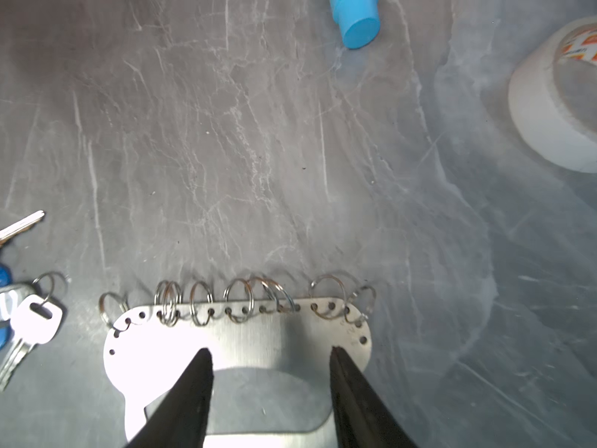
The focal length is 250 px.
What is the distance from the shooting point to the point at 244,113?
0.562ft

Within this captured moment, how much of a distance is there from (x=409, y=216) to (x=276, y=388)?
0.126 meters

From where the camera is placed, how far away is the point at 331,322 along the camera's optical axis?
0.500 ft

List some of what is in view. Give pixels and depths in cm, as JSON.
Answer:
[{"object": "tape roll", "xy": [548, 127], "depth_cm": 17.5}]

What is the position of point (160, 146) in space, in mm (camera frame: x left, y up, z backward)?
(95, 50, -161)

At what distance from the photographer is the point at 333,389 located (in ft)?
0.312

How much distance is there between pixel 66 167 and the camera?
0.497 ft

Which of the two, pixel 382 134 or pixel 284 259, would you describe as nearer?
pixel 284 259

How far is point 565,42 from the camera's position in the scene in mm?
181

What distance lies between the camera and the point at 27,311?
132 mm

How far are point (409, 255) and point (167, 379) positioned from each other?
158 millimetres

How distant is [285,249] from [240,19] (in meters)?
0.168

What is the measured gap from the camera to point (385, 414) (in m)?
0.067

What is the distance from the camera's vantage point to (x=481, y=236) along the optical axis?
172 mm

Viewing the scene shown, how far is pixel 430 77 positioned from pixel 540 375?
185mm

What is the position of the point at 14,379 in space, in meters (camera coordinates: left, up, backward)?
(0.162, -0.084, -0.128)

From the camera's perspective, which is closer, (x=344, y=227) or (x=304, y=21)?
(x=344, y=227)
